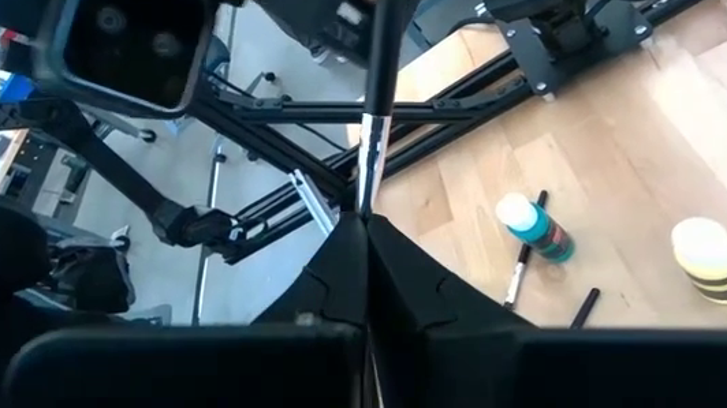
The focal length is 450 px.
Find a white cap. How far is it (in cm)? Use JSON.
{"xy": [515, 210], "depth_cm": 37.7}
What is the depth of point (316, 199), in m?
0.62
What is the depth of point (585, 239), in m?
0.42
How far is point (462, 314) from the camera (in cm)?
6.1
